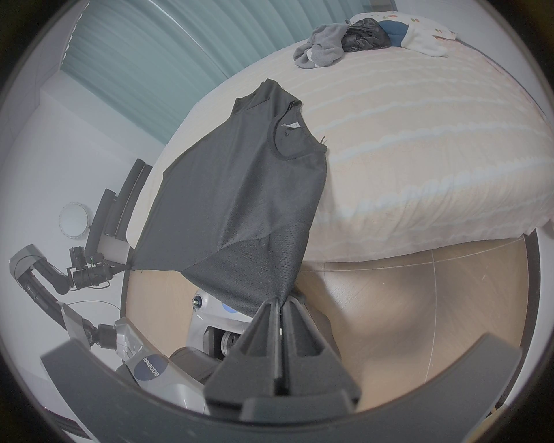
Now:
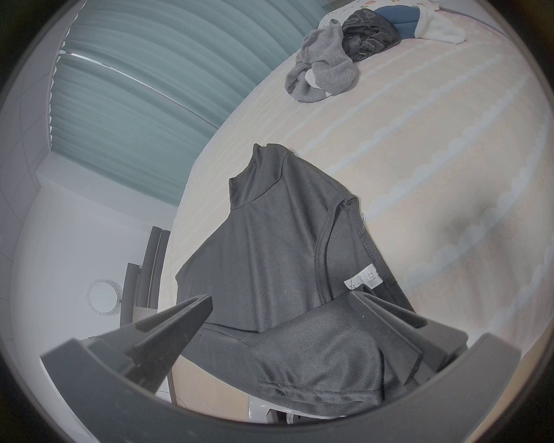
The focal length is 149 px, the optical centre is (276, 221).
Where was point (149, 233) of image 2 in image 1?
[132, 165]
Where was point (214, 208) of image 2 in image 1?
[213, 124]
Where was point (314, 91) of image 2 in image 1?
[309, 62]
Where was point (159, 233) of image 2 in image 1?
[142, 167]
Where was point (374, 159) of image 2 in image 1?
[318, 94]
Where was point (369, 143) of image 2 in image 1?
[320, 88]
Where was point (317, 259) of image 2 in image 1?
[272, 128]
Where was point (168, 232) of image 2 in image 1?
[150, 166]
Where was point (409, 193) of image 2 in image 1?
[327, 104]
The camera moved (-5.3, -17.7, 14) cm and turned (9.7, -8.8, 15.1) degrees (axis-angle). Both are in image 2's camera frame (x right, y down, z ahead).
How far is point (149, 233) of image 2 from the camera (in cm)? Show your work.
Match in image 1: (132, 165)
Lens distortion: too large to triangulate
Estimated depth ≈ 188.8 cm
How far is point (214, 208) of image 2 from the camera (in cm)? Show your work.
Match in image 1: (213, 124)
Lens distortion: too large to triangulate
Estimated depth ≈ 42.7 cm
